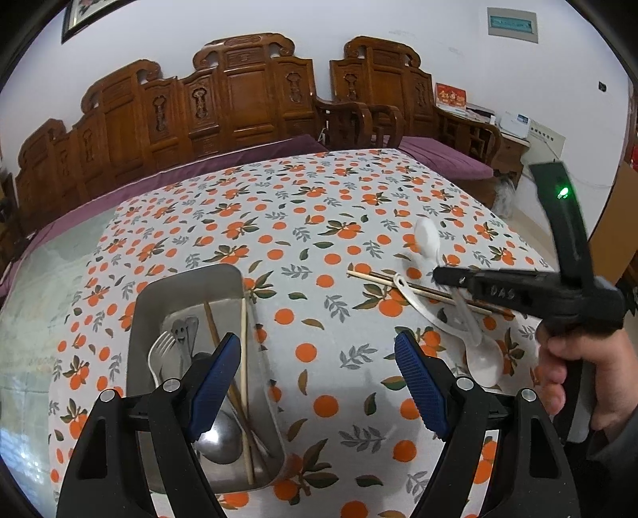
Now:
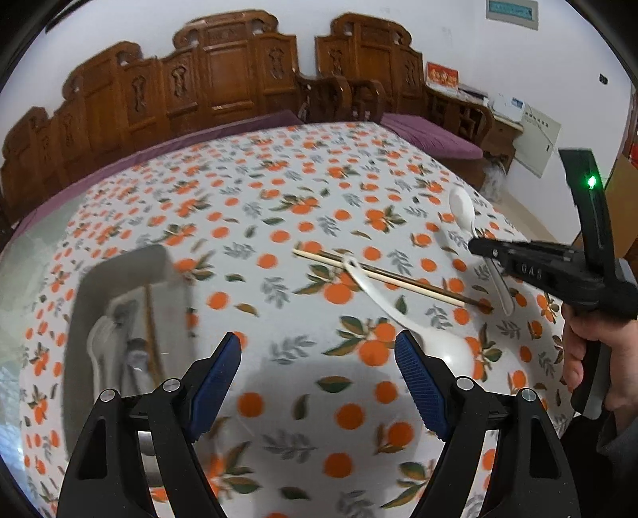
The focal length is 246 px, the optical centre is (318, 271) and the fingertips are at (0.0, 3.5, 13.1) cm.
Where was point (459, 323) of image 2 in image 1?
[488, 329]
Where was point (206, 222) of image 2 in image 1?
[257, 244]
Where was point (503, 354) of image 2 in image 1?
[525, 352]
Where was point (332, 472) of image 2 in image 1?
[400, 457]
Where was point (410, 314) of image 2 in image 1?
[450, 323]
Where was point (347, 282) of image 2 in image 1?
[397, 298]
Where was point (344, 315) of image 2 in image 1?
[398, 326]
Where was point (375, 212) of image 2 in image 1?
[410, 236]
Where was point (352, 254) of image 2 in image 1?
[398, 274]
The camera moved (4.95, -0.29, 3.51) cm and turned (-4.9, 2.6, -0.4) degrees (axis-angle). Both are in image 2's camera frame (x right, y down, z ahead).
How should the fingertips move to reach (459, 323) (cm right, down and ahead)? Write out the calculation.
In image 1: (488, 329)
Lens distortion: too large to triangulate
Estimated depth ≈ 21.3 cm
Right of the camera ≈ 14.2 cm
Down from the camera ≈ 5.3 cm
From the fingertips = (right, down, depth) - fingertips = (14.2, 5.3, 21.3) - (0.0, 3.5, 13.1) = (14.2, 1.8, 8.2) cm
Between the fingers? no
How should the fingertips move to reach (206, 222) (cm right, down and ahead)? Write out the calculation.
In image 1: (257, 244)
Lens distortion: too large to triangulate
Estimated depth ≈ 30.4 cm
Right of the camera ≈ -15.2 cm
Down from the camera ≈ -6.7 cm
From the fingertips = (right, down, depth) - fingertips = (-15.2, -6.7, 30.4) - (0.0, 3.5, 13.1) = (-15.2, -10.2, 17.3) cm
Between the fingers? no
